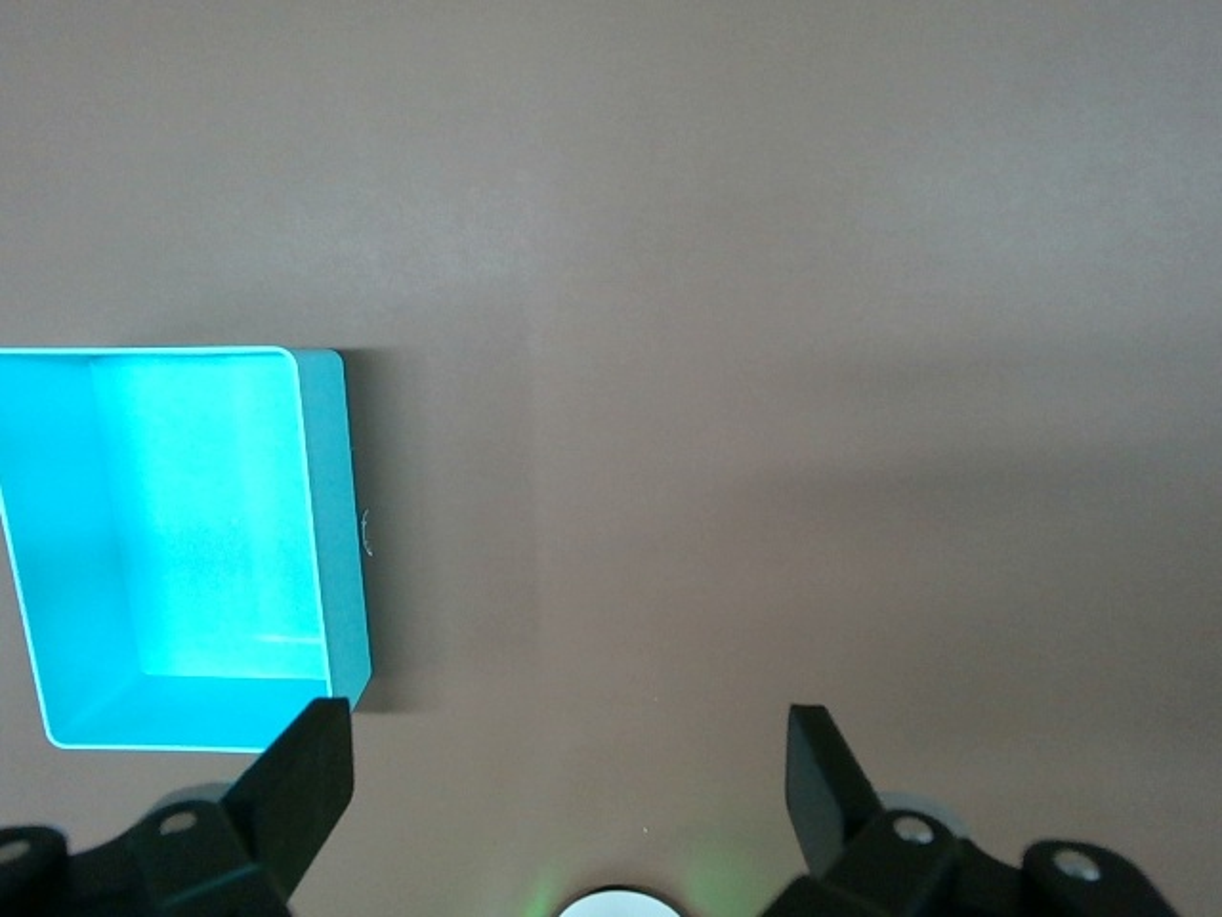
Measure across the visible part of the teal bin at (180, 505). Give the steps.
Actual size ≈ 32.9 cm
Edges: (181, 349), (188, 750)
Size in pixels = sqrt((188 - 181)^2 + (750 - 349)^2) = 401 px
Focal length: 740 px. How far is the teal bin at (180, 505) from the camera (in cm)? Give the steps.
Depth = focal length * actual size / size in pixels = 740 * 32.9 / 401 = 60.7 cm
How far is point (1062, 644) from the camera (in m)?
0.641
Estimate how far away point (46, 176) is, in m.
0.592
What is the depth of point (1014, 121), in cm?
55.2
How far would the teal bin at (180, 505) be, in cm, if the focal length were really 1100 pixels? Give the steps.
Depth = focal length * actual size / size in pixels = 1100 * 32.9 / 401 = 90.2 cm
